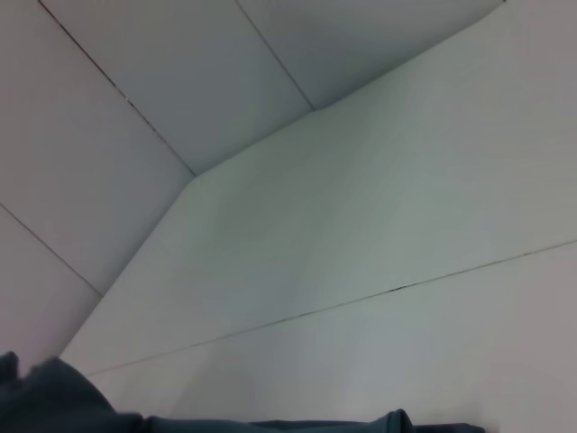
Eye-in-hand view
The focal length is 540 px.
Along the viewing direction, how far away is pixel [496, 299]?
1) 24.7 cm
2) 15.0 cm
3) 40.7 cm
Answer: 3)
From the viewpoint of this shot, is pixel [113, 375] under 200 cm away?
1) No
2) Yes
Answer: 2)
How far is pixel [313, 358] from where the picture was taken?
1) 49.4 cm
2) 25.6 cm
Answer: 1)
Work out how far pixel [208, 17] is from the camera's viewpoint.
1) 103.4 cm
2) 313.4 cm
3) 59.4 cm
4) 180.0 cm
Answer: 1)
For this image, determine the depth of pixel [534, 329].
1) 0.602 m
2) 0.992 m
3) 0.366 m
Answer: 3)
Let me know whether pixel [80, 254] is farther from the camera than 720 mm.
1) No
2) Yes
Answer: 2)
